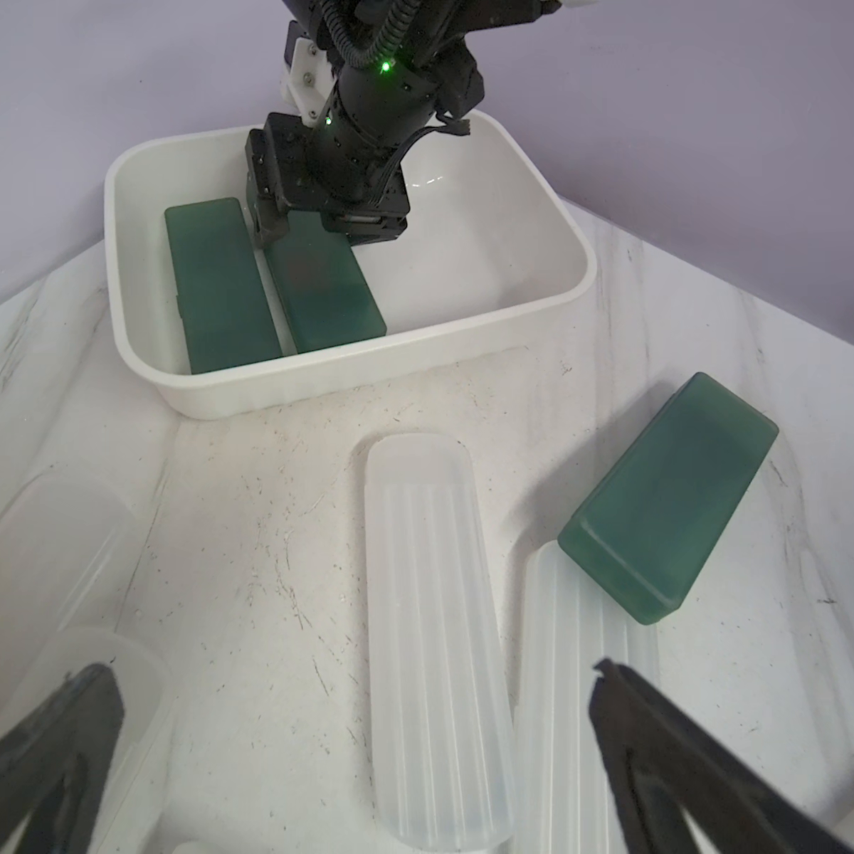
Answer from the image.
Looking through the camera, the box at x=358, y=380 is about 36.1 cm away.
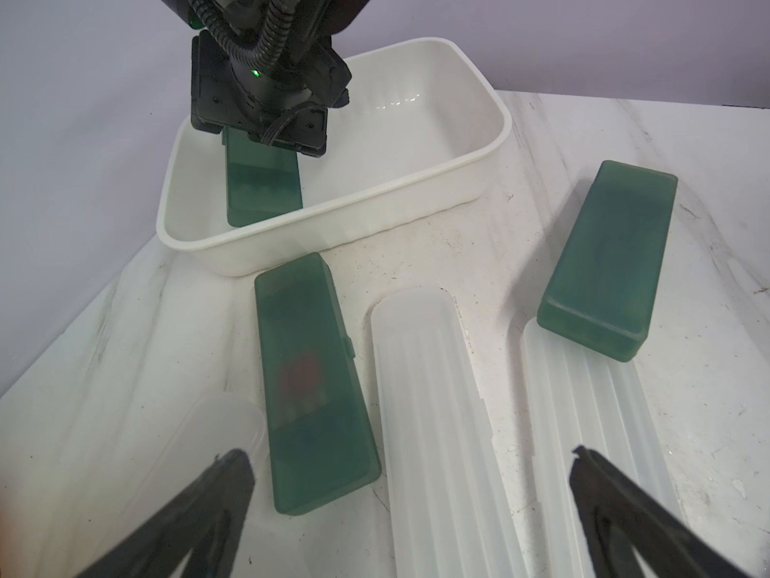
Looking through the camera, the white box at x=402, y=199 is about 31.4 cm away.
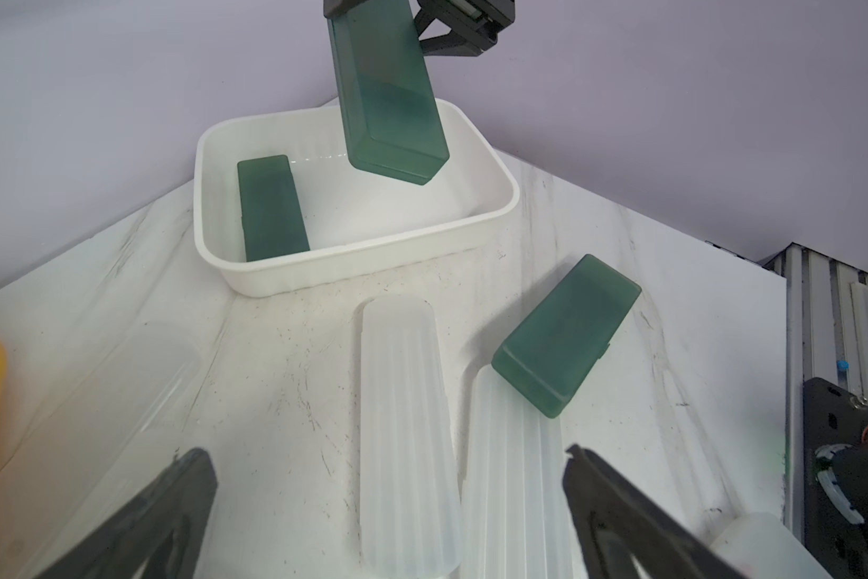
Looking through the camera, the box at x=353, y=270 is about 39.7 cm away.
